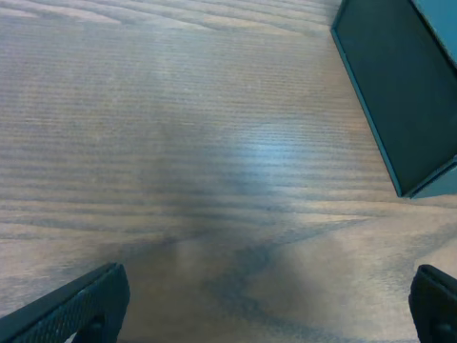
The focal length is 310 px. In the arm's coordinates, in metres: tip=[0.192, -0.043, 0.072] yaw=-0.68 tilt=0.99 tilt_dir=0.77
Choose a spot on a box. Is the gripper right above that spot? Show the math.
Box: pixel (456, 62)
Going straight down, the gripper lands at: (235, 310)
Gap right in the image ≈ 0.105 m
Gap up in the image ≈ 0.117 m
Image right, in the arm's axes = (cos(yaw), sin(yaw)) = (cos(-0.68), sin(-0.68)) = (0.778, -0.629)
Image up, in the arm's axes = (-sin(yaw), cos(yaw)) = (0.629, 0.778)
Move = gap right × image right + gap up × image up = 0.105 × (0.778, -0.629) + 0.117 × (0.629, 0.778) = (0.155, 0.025) m
New position = tip + move = (0.192, -0.043) + (0.155, 0.025) = (0.347, -0.018) m
Distance to move = √(0.155² + 0.025²) = 0.157 m
Lined up (within 0.02 m)? 0.157 ≥ 0.02, so no
